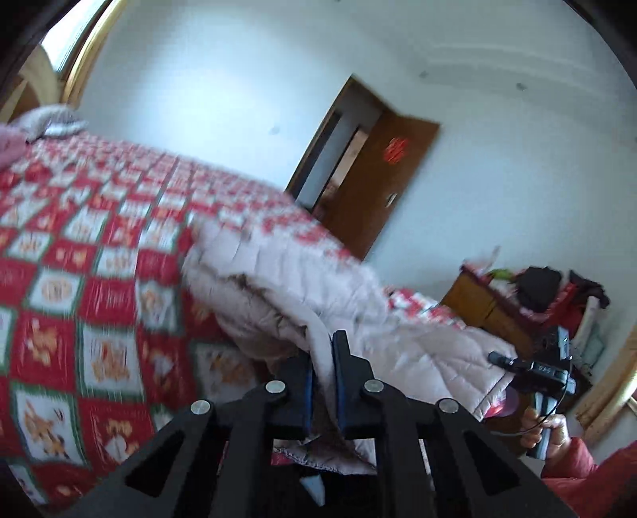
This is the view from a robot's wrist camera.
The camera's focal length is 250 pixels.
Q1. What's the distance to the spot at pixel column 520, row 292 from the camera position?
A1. 124.5 centimetres

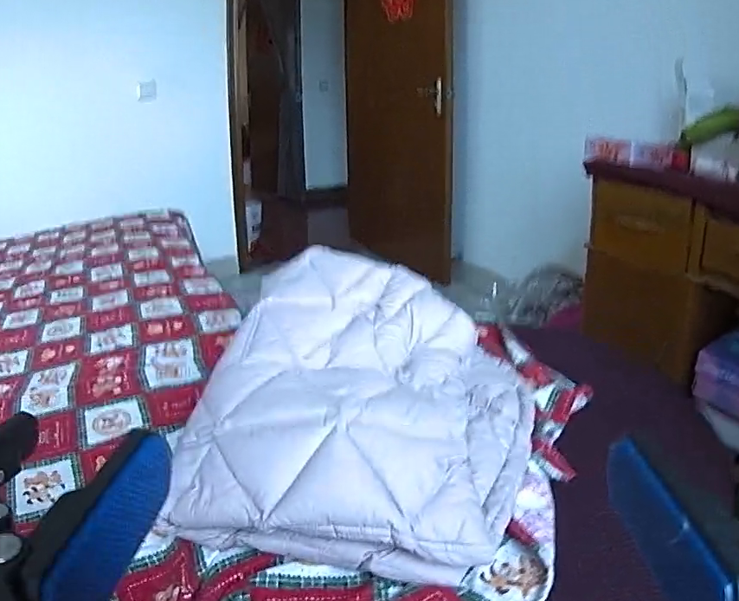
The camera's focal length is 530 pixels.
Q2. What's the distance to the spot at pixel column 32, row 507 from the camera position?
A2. 37.0 centimetres

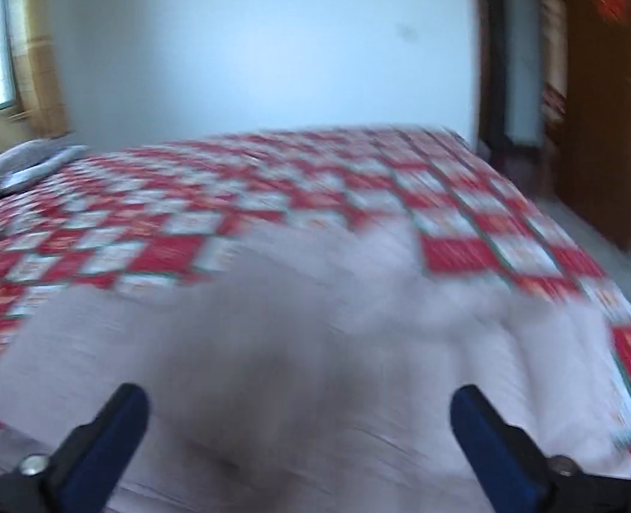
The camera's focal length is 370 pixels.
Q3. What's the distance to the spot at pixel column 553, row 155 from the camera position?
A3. 229.9 centimetres

